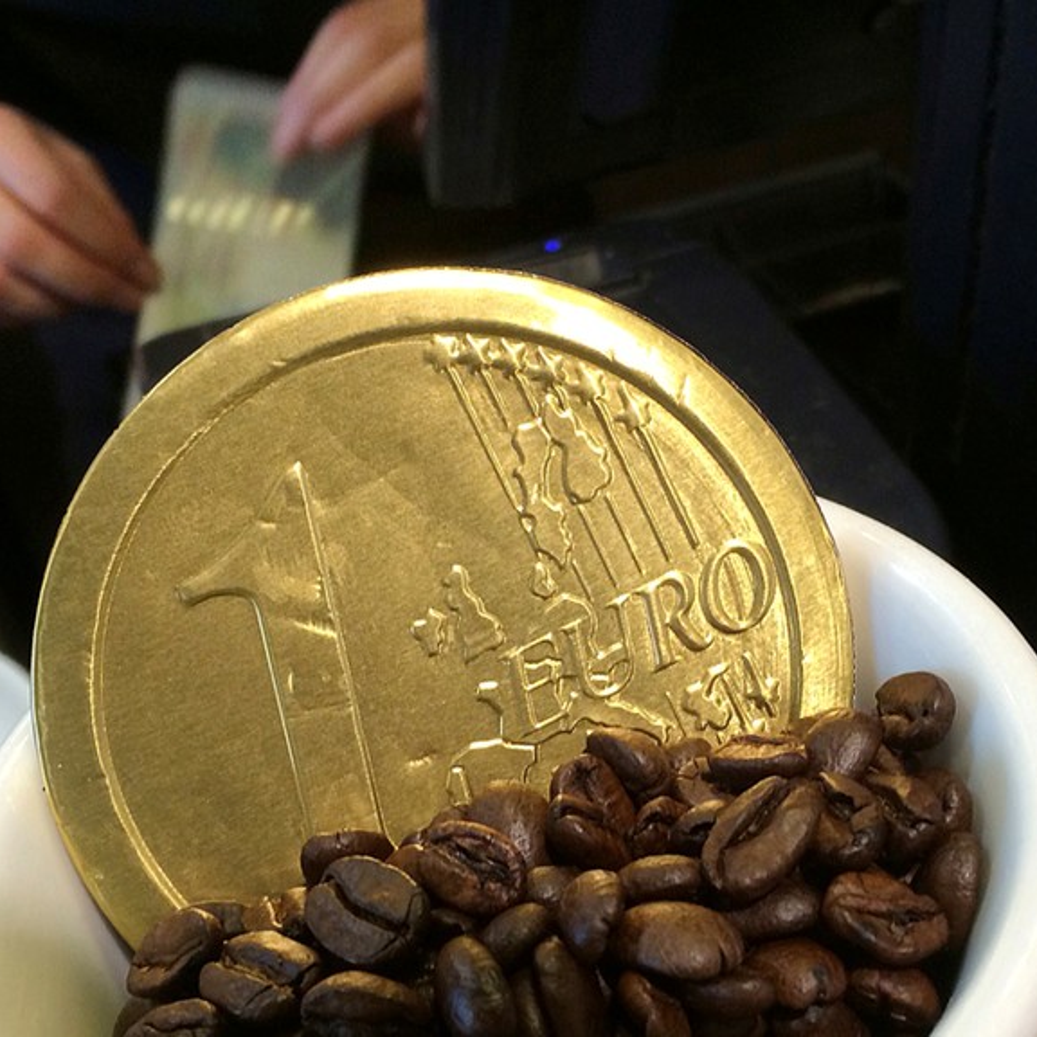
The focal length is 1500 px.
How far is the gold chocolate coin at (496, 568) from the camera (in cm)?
15.5
